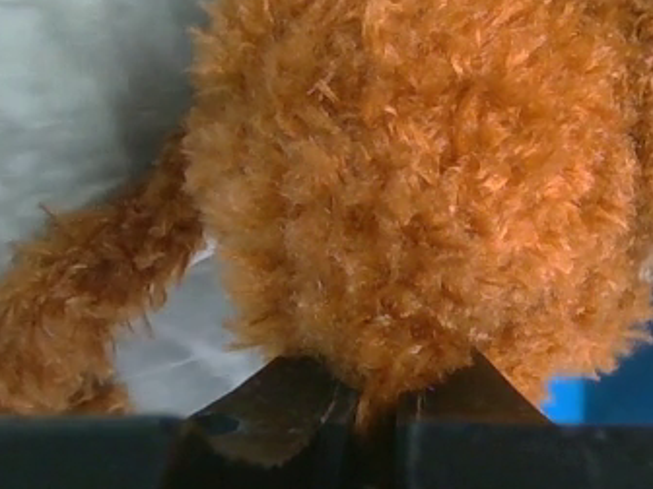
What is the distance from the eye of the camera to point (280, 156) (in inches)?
4.06

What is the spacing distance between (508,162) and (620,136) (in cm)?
3.0

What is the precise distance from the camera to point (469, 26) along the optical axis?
102mm

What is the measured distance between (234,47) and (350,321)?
0.147 ft

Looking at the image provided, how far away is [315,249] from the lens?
3.91 inches

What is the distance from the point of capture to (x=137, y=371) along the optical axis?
0.189m

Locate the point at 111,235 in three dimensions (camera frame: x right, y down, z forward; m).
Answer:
(-0.041, -0.002, 0.153)

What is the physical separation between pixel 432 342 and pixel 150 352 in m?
0.107

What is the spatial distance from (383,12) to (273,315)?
0.143ft

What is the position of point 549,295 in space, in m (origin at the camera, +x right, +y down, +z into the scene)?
(0.034, 0.008, 0.114)

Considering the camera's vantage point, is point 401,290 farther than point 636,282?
No

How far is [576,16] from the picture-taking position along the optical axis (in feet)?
0.360

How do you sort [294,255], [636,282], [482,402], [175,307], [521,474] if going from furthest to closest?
[175,307], [636,282], [294,255], [482,402], [521,474]

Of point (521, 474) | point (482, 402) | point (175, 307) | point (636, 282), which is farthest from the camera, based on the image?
point (175, 307)

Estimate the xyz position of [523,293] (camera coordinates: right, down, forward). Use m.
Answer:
(0.027, 0.007, 0.104)

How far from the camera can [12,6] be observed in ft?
0.446

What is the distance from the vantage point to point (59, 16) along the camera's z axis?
5.56 inches

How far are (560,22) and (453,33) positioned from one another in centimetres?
1.9

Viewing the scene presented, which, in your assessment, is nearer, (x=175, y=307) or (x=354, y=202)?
(x=354, y=202)

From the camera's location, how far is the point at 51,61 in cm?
14.4

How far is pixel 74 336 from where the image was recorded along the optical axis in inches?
5.83

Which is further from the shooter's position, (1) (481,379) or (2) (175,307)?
(2) (175,307)

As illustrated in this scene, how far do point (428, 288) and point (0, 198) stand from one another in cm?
9.2
